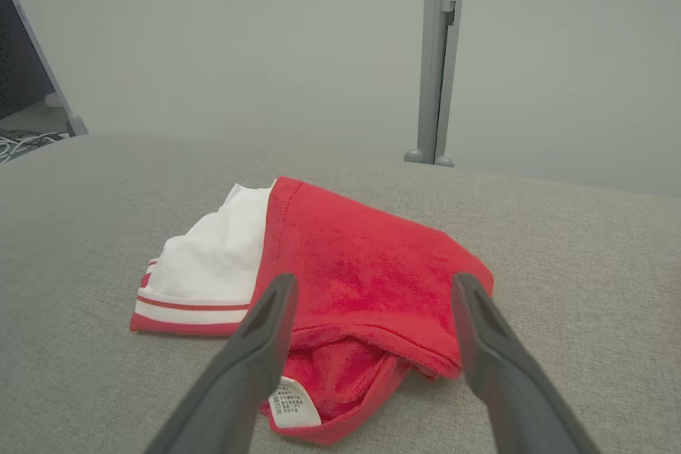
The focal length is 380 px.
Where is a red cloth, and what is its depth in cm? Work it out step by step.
Location: (371, 262)
Opposite edges: (310, 440), (391, 214)
Size in pixels = sqrt((391 - 310)^2 + (440 - 214)^2) = 240 px
Actual size ≈ 13.8 cm
Depth = focal length * actual size / size in pixels = 380 * 13.8 / 240 = 21.9 cm
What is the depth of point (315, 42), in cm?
70.6
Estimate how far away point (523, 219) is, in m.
0.357
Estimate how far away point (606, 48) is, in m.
0.550
